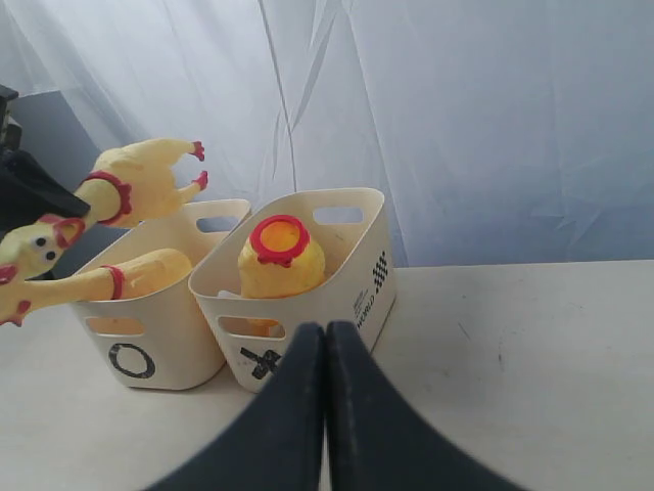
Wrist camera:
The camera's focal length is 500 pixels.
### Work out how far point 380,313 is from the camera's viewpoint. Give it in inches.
The camera is 23.7 in from point 380,313.

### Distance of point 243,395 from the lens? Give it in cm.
Close to 57.0 cm.

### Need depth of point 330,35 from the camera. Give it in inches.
Estimated at 28.2 in.

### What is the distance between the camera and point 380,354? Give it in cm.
It's about 57.5 cm away.

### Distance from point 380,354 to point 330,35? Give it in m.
It's about 0.443 m.

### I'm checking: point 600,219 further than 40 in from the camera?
No.

